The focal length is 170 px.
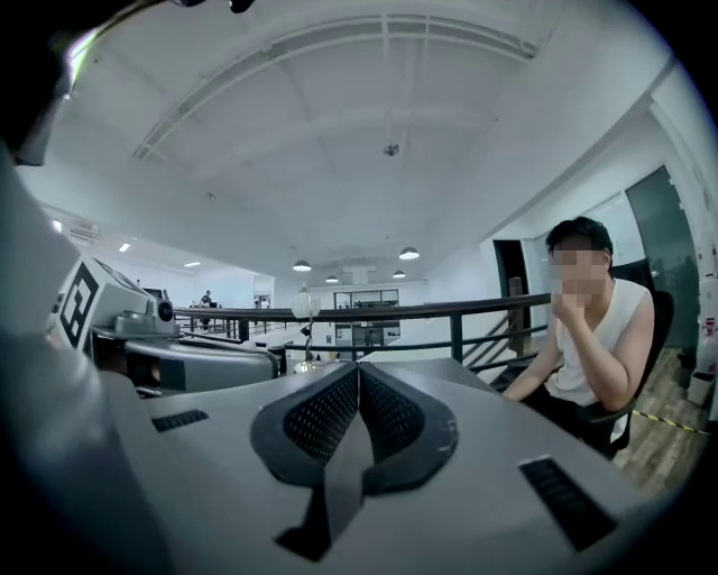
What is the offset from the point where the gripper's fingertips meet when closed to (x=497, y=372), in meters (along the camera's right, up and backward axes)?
(2.007, -1.264, -1.794)

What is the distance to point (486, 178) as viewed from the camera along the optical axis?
2.08m

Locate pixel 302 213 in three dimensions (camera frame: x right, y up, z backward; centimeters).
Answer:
(-134.6, 158.0, -366.6)

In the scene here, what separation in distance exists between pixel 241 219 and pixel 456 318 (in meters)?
4.46

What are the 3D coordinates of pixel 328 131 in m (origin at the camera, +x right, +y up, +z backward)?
(-0.476, 2.217, -1.999)

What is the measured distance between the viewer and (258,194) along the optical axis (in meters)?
2.90

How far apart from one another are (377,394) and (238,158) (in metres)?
3.51

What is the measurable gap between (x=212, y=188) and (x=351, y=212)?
3.00 metres

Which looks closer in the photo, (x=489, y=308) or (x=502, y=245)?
(x=489, y=308)

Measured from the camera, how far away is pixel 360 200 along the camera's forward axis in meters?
3.48

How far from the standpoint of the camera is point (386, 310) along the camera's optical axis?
909 millimetres

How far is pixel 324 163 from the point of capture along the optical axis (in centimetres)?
253.7

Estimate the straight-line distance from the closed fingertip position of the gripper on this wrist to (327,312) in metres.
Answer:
0.87

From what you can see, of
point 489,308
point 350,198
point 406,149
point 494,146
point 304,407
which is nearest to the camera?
point 304,407

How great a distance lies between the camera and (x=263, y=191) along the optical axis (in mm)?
2848

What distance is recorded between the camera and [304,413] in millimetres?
61

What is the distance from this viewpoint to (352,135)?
2.09 m

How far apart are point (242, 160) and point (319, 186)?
4.813ft

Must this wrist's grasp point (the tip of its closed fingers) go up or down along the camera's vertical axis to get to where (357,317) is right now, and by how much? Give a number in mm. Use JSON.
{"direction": "down", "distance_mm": 141}

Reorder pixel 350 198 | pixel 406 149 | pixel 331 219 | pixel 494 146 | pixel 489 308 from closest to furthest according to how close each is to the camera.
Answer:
pixel 489 308 < pixel 494 146 < pixel 406 149 < pixel 350 198 < pixel 331 219

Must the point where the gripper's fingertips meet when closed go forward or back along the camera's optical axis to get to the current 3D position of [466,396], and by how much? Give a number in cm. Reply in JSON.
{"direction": "back", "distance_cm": 4.6}

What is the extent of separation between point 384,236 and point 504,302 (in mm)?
4302

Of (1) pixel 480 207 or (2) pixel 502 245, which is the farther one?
(2) pixel 502 245

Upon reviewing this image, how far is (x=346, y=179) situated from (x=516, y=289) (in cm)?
348.7

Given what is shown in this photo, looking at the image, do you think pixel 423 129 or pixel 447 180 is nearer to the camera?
pixel 423 129

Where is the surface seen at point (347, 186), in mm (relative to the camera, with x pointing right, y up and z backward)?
(-261, 1879, -3091)

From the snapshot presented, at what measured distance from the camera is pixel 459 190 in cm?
293.1
